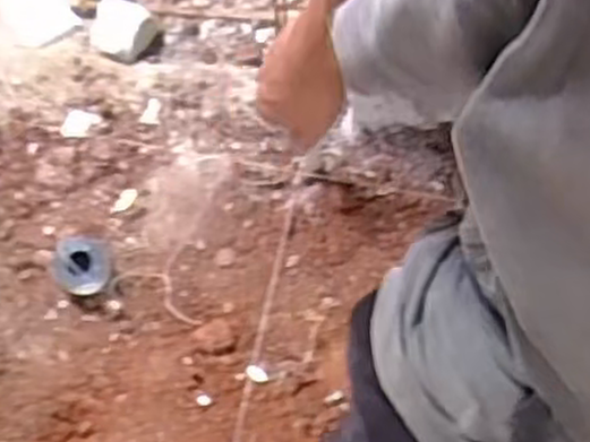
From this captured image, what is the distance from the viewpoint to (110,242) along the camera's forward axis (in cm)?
152.3

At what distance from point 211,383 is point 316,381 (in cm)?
16.5

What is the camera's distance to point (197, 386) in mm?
1404

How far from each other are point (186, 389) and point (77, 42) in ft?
2.50

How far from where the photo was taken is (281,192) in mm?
1539

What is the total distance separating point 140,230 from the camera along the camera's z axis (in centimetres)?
152.9

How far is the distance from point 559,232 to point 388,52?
0.11m

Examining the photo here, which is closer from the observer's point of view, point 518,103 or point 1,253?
point 518,103

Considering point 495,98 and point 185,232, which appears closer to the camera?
point 495,98

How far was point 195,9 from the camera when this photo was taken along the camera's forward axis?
1.78m

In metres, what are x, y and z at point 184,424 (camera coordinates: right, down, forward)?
(-0.169, 0.311, 1.369)

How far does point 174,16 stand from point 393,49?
59.27 inches

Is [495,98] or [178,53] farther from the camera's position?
[178,53]

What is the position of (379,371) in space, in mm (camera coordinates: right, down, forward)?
(57, 102, 600)

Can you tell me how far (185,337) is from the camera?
1.44 metres

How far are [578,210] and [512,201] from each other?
2.8cm

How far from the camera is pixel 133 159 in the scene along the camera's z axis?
1587 mm

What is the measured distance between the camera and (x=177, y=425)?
136.7cm

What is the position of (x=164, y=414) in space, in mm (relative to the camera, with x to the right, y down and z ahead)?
(-199, 297, 1376)

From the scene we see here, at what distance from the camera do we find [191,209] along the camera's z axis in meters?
1.52

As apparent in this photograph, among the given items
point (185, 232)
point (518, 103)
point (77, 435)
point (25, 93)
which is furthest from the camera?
point (25, 93)

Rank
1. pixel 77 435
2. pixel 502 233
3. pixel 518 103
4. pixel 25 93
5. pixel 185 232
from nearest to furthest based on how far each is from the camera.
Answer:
pixel 518 103 → pixel 502 233 → pixel 77 435 → pixel 185 232 → pixel 25 93
